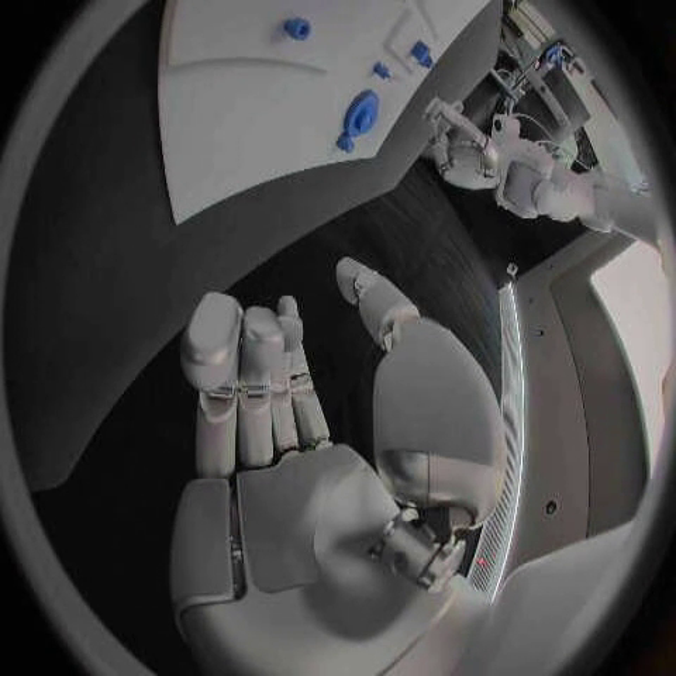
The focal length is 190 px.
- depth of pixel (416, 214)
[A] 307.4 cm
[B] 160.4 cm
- [B]
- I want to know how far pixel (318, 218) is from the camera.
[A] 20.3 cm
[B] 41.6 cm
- [B]
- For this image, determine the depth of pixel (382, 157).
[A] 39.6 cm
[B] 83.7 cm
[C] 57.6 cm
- [A]
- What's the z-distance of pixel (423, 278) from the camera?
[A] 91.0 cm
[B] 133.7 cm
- [B]
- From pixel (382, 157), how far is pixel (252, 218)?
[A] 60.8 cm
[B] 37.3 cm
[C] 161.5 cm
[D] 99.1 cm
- [B]
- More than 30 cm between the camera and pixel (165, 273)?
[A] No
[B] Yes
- [A]
